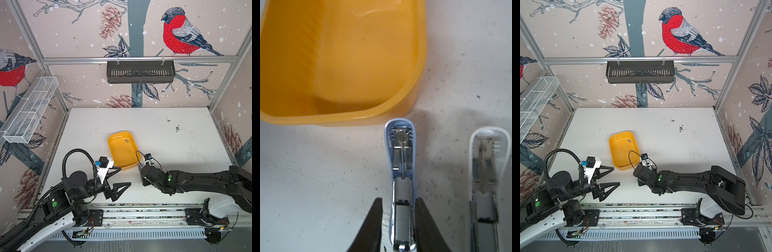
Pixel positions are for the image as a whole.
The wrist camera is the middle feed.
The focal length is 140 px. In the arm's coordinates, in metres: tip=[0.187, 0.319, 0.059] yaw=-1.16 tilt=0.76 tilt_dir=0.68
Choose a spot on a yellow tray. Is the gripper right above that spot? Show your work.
Yellow tray: pixel (332, 119)
Where the gripper would land: (406, 193)
Error right in the image ≈ -0.043 m
Error up in the image ≈ 0.054 m
Image right, in the arm's axes = (cos(yaw), sin(yaw)) = (cos(-1.16), sin(-1.16)) = (0.399, -0.917)
Image up, in the arm's axes = (-sin(yaw), cos(yaw)) = (0.917, 0.399)
Move = error right * image right + error up * image up = -0.043 * (0.399, -0.917) + 0.054 * (0.917, 0.399) = (0.032, 0.061) m
New position = tip + move = (0.187, 0.319) + (0.032, 0.061) = (0.219, 0.380) m
Length of the move = sqrt(0.032^2 + 0.061^2) = 0.069 m
Lined up (within 0.02 m)? 0.069 >= 0.02, so no
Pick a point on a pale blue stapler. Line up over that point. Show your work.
Pale blue stapler: pixel (401, 165)
Where the gripper would land: (406, 193)
Error right in the image ≈ -0.004 m
Error up in the image ≈ 0.023 m
Image right, in the arm's axes = (cos(yaw), sin(yaw)) = (cos(-1.16), sin(-1.16)) = (0.399, -0.917)
Image up, in the arm's axes = (-sin(yaw), cos(yaw)) = (0.917, 0.399)
Move = error right * image right + error up * image up = -0.004 * (0.399, -0.917) + 0.023 * (0.917, 0.399) = (0.019, 0.013) m
New position = tip + move = (0.187, 0.319) + (0.019, 0.013) = (0.206, 0.332) m
Length of the move = sqrt(0.019^2 + 0.013^2) = 0.023 m
Lined up before the move (within 0.02 m)? 0.023 >= 0.02, so no
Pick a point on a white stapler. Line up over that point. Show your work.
White stapler: pixel (485, 174)
Where the gripper would land: (406, 193)
Error right in the image ≈ 0.065 m
Error up in the image ≈ 0.016 m
Image right, in the arm's axes = (cos(yaw), sin(yaw)) = (cos(-1.16), sin(-1.16)) = (0.399, -0.917)
Image up, in the arm's axes = (-sin(yaw), cos(yaw)) = (0.917, 0.399)
Move = error right * image right + error up * image up = 0.065 * (0.399, -0.917) + 0.016 * (0.917, 0.399) = (0.041, -0.053) m
New position = tip + move = (0.187, 0.319) + (0.041, -0.053) = (0.228, 0.266) m
Length of the move = sqrt(0.041^2 + (-0.053)^2) = 0.067 m
Lined up before the move (within 0.02 m)? 0.067 >= 0.02, so no
